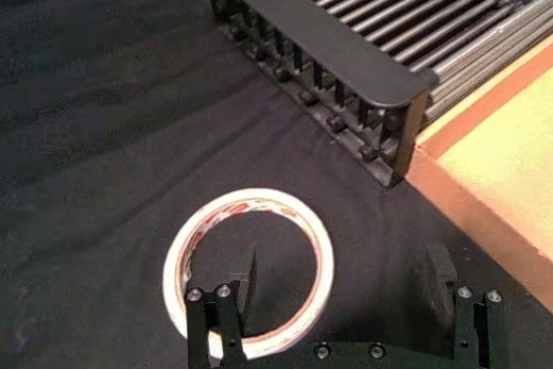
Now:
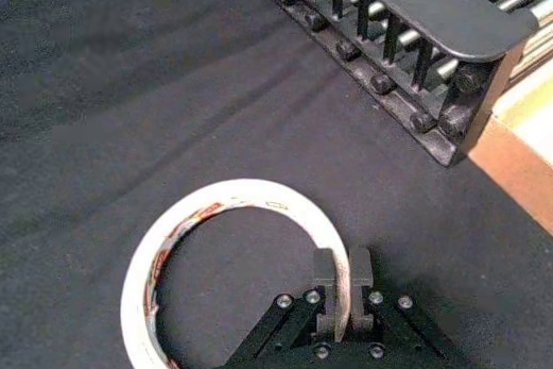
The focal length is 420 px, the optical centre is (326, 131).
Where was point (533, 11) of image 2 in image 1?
[435, 68]
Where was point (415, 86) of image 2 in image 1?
[360, 125]
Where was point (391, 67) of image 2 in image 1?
[341, 110]
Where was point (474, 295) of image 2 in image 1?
[410, 285]
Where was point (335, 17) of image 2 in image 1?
[297, 71]
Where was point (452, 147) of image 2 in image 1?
[391, 171]
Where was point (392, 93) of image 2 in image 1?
[344, 130]
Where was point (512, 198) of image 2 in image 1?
[439, 209]
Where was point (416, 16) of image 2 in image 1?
[349, 77]
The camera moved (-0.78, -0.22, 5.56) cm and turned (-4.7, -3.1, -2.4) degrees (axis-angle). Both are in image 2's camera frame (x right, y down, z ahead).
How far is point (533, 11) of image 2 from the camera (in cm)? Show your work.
In image 1: (435, 68)
Lens distortion: small
Without the rotation = (435, 68) rotated by (4.7, 3.1, 2.4) degrees = (465, 36)
Parallax in x = 465 - 533 = -68 px
Pixels from centre = 465 - 326 = 139 px
Depth = (focal length · move right - pixels from centre · move ahead) / parallax = (420 · (-0.78) - 139 · 5.56) / (-68) = (-327.6 - 772.84) / (-68) = -1100.44 / (-68) = 16.2 cm
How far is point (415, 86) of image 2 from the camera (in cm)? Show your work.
In image 1: (360, 125)
Lens distortion: small
Without the rotation = (360, 125) rotated by (4.7, 3.1, 2.4) degrees = (384, 92)
Parallax in x = 384 - 415 = -31 px
Pixels from centre = 384 - 326 = 58 px
Depth = (focal length · move right - pixels from centre · move ahead) / parallax = (420 · (-0.78) - 58 · 5.56) / (-31) = (-327.6 - 322.48) / (-31) = -650.08 / (-31) = 21.0 cm
